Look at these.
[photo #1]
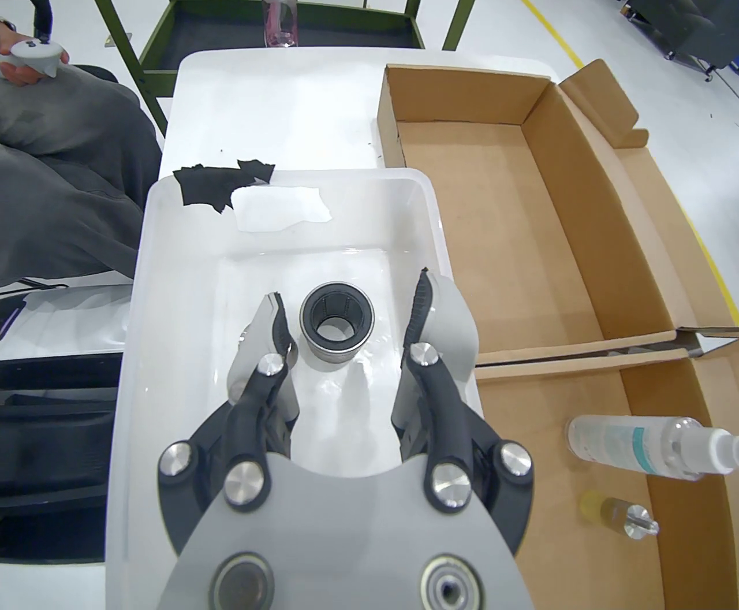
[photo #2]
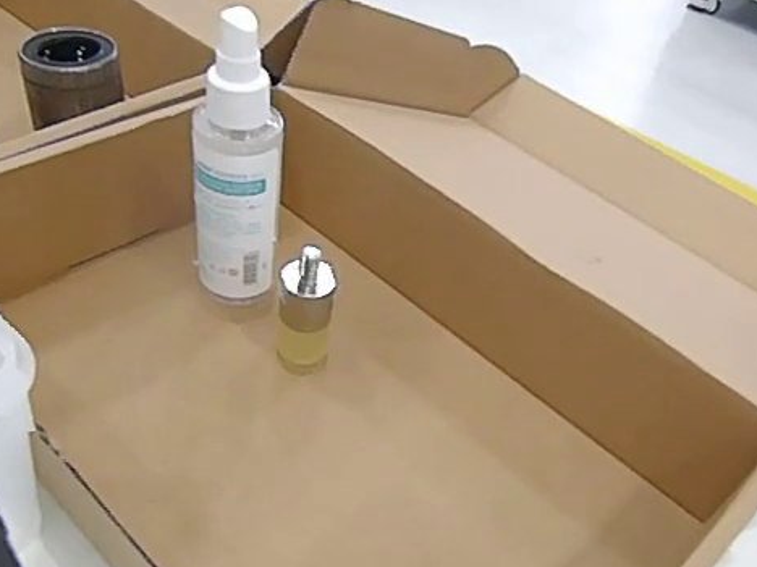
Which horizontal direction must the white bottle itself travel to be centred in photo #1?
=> left
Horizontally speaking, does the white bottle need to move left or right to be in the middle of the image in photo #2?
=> right
